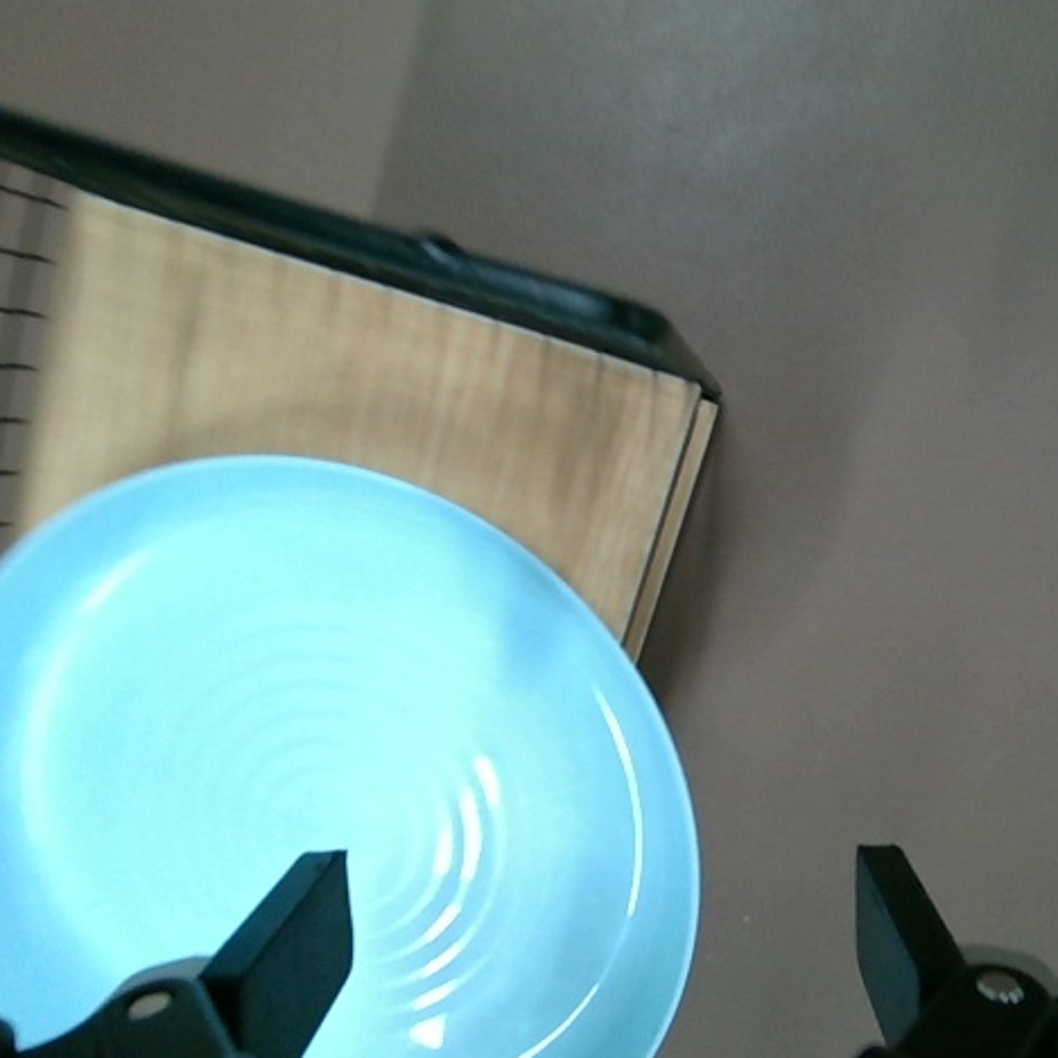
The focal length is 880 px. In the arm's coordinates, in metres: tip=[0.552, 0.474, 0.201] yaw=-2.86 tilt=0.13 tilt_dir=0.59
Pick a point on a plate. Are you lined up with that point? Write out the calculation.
Plate: at (252, 661)
Going straight down, the gripper lands at: (626, 798)
Error right in the picture ≈ -0.086 m
Error up in the picture ≈ 0.029 m
Picture right, in the arm's axes = (cos(yaw), sin(yaw)) = (cos(-2.86), sin(-2.86)) = (-0.961, -0.278)
Picture up, in the arm's axes = (-sin(yaw), cos(yaw)) = (0.278, -0.961)
Move = error right × picture right + error up × picture up = -0.086 × (-0.961, -0.278) + 0.029 × (0.278, -0.961) = (0.091, -0.004) m
New position = tip + move = (0.552, 0.474) + (0.091, -0.004) = (0.643, 0.470) m
Length of the move = √(0.091² + (-0.004)²) = 0.091 m
Lined up (within 0.02 m)? 0.091 ≥ 0.02, so no
